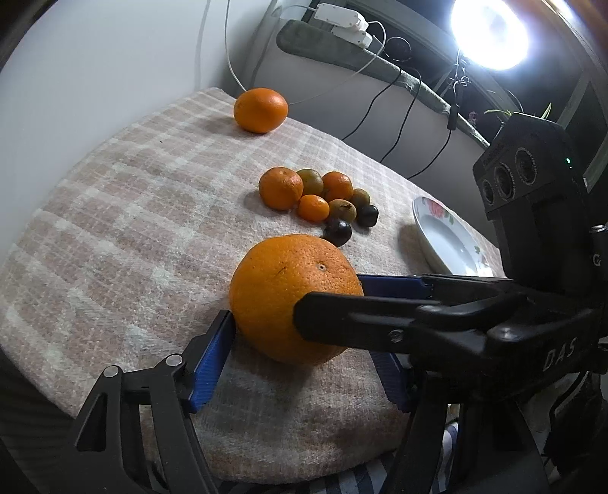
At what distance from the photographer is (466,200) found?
54.0 centimetres

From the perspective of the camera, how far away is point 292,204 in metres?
0.20

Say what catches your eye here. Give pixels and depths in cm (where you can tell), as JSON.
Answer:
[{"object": "bright lamp", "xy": [490, 30]}, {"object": "large orange", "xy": [281, 289], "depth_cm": 9.5}, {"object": "white flowered plate", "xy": [445, 243], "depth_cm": 30.3}]

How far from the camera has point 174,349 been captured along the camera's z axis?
103 millimetres

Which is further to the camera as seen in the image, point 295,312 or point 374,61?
point 374,61

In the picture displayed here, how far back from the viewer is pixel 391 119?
1.476ft

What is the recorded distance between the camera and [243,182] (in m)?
0.21

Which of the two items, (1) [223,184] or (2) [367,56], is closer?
(1) [223,184]

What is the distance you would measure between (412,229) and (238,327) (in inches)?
10.63

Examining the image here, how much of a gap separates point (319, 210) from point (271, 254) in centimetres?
10.9

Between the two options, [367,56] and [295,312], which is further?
[367,56]

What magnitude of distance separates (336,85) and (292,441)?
1.904 ft

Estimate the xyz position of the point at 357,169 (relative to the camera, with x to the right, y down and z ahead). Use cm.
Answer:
(8.9, -12.7, 33.6)

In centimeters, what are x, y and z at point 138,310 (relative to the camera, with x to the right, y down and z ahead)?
(-9.0, 3.2, 10.5)

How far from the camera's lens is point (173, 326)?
0.361 feet

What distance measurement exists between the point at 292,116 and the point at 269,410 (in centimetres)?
56.6

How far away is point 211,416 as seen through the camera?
0.09 m

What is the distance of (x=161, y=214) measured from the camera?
149 millimetres
